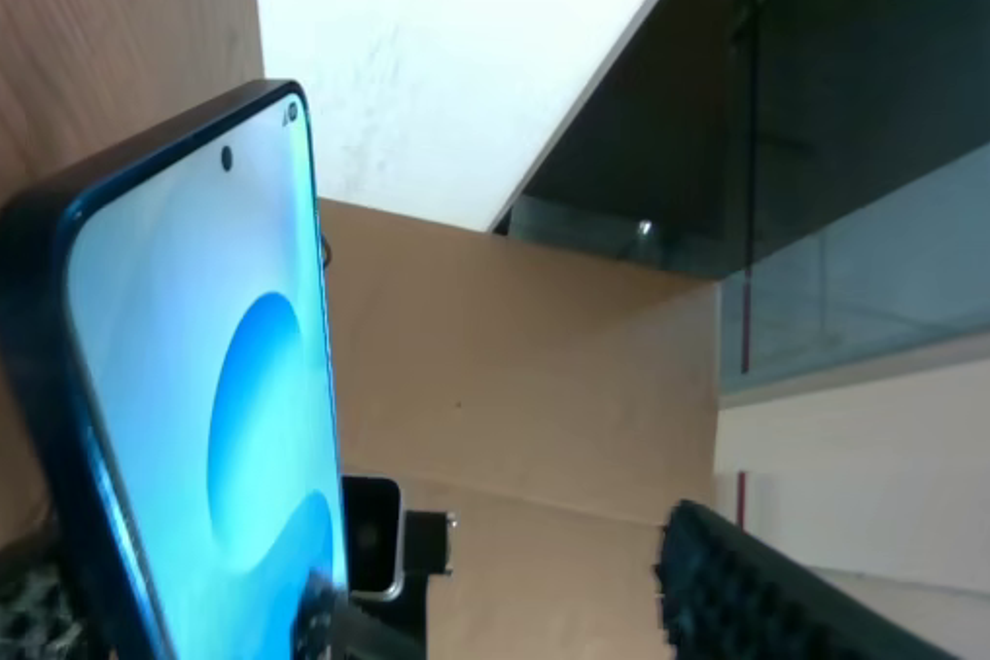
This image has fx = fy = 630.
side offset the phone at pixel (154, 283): 27 millimeters left
